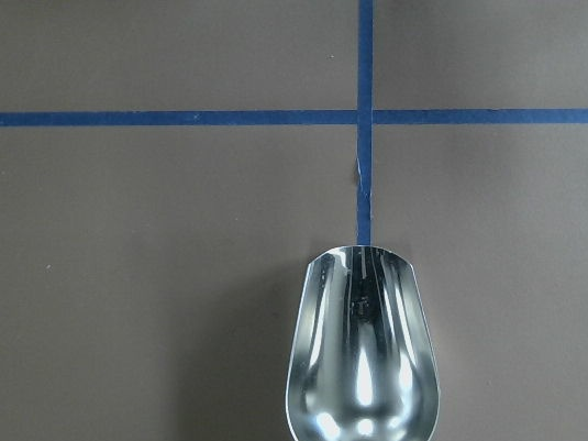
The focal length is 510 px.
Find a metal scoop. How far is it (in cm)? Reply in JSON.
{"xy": [363, 393], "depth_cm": 32.9}
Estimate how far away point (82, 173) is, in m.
0.358
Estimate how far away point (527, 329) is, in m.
0.354
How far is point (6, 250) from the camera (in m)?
0.361
